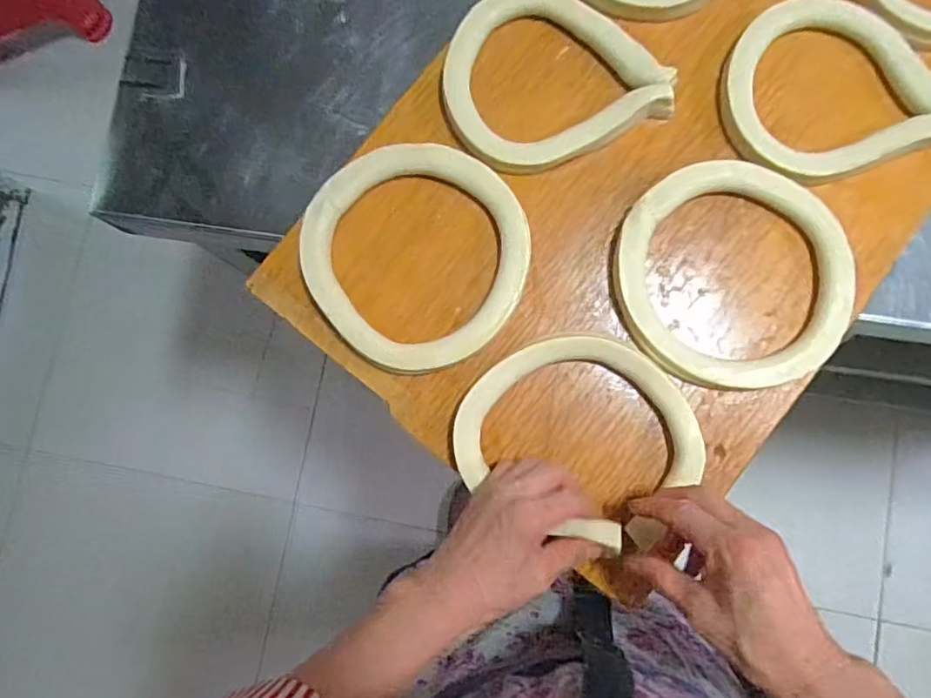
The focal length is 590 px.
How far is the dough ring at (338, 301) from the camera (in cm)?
46.2
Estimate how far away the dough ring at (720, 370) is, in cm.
45.2
